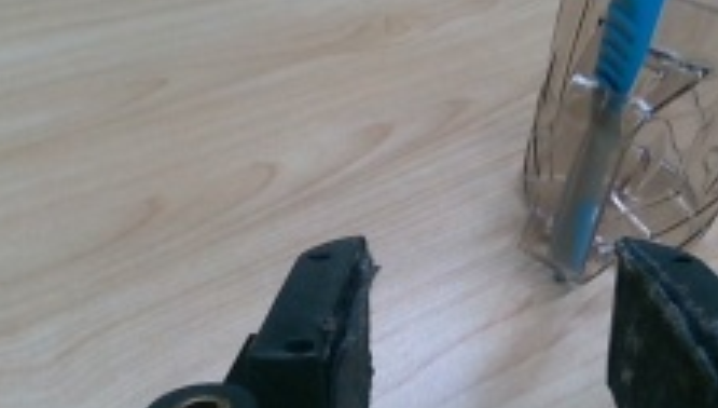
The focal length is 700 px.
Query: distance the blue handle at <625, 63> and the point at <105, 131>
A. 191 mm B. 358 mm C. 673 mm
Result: A
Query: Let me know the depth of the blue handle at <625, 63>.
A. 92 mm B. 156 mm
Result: B
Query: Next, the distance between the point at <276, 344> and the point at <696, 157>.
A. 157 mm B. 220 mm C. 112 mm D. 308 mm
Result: A
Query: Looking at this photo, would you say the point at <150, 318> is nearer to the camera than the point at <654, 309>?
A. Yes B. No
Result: B
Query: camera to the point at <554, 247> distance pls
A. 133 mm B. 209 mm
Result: B
